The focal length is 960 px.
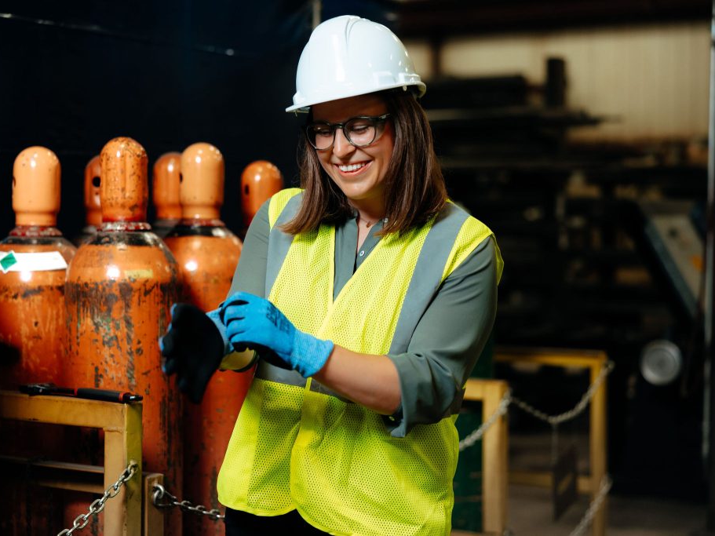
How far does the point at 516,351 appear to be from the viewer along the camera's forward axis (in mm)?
4454

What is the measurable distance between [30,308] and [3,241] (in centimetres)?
21

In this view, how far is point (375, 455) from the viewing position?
69.1 inches

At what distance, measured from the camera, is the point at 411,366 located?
5.37 feet

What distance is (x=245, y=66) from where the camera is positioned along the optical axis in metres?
4.13

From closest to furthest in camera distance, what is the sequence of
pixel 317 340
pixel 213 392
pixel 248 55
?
pixel 317 340 → pixel 213 392 → pixel 248 55

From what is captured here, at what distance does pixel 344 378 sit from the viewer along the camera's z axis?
1.61m

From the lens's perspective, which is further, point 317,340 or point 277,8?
point 277,8

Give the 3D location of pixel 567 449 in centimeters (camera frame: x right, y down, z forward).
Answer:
(92, 79, 423)

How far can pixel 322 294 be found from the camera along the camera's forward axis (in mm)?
1823

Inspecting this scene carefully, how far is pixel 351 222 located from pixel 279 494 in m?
0.54

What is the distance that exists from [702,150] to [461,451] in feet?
23.1

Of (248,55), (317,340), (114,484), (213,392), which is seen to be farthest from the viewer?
(248,55)

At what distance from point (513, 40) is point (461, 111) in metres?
2.95

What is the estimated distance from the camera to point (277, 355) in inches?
63.6

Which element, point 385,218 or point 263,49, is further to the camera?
point 263,49

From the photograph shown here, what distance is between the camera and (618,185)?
811cm

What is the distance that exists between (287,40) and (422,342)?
2851mm

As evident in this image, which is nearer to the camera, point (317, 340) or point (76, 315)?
point (317, 340)

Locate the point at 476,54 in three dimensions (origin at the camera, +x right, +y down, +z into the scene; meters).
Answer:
(1.39, -2.49, 11.27)

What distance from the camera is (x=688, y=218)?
5.76 meters

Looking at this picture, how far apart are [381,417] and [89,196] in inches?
59.2

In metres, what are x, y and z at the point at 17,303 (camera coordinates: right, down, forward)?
(-0.89, 0.09, 2.51)
